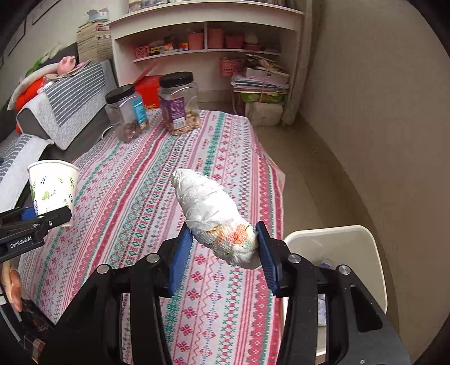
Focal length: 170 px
Would you mind estimating how wide the crumpled white tissue wad is? Answer in a sentence. Answer: The width of the crumpled white tissue wad is 3.5 cm.
Estimate, in the real 3D scene, the distance from the bin at column 337, row 241 to the crumpled white tissue wad at column 213, row 213. Answer in a sentence. Answer: Going straight from the bin to the crumpled white tissue wad covers 32.9 cm.
